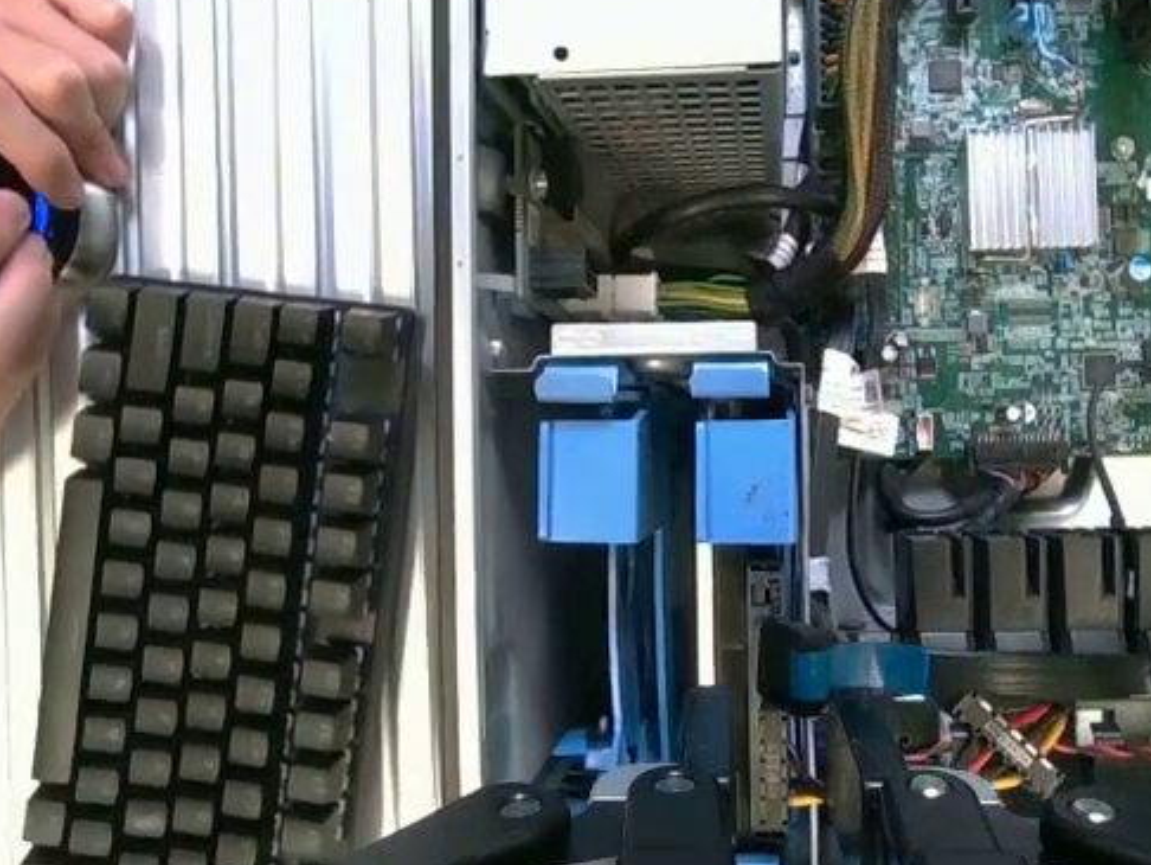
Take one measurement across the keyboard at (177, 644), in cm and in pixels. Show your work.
True size ≈ 12.0 cm
Endpoints: (51, 628), (366, 668)
Size in pixels = sqrt((366 - 51)^2 + (668 - 628)^2) = 318 px
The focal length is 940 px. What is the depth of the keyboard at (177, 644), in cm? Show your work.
Distance = focal length * true size / size in pixels = 940 * 12.0 / 318 = 35.5 cm
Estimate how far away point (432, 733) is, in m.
0.366
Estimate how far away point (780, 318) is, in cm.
27.8
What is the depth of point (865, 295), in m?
0.287
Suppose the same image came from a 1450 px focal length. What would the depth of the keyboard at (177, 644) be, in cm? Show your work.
Distance = focal length * true size / size in pixels = 1450 * 12.0 / 318 = 54.7 cm
